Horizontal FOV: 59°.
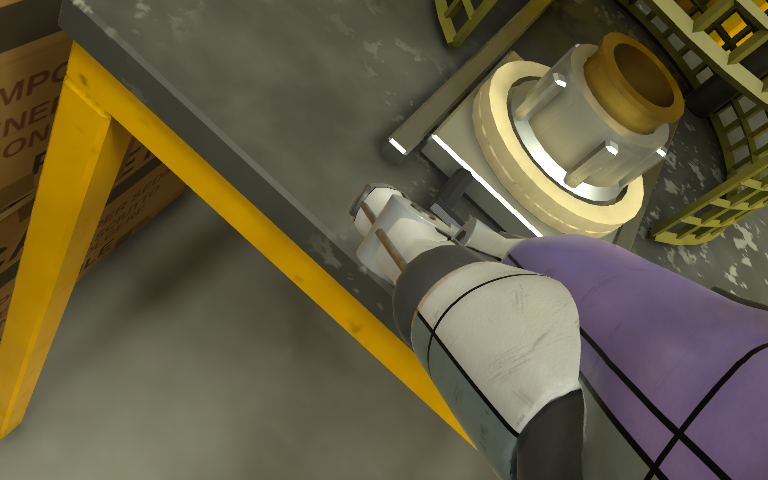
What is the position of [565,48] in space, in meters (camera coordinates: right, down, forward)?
(0.131, -0.138, 0.488)

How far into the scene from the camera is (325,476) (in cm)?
90.0

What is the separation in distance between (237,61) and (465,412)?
251mm

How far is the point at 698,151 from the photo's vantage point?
0.52 meters

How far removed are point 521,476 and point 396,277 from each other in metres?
0.06

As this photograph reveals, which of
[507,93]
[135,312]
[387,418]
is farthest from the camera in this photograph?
[387,418]

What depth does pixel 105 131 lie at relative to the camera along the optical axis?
1.101 ft

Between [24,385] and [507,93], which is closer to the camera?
[507,93]

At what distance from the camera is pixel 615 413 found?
7.5cm

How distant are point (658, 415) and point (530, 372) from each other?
0.076 ft

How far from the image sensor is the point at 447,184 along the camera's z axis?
1.064 feet

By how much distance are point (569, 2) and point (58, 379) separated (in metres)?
0.68

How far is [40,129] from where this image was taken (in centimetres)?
46.8

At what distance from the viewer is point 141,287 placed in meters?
0.90

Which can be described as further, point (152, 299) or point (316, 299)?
point (152, 299)

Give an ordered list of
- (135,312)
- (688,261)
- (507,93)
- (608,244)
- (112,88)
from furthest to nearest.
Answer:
(135,312)
(688,261)
(507,93)
(112,88)
(608,244)

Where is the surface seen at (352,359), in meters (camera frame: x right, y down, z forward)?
(-0.047, 0.179, 1.014)

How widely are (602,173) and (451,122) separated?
8.0 centimetres

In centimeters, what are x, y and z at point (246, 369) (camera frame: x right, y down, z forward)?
(-18.7, 17.6, 91.9)

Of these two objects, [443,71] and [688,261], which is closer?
[443,71]

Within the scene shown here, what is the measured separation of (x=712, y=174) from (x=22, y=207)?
20.98 inches

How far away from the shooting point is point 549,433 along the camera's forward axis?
0.282ft

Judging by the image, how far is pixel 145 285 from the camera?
905mm
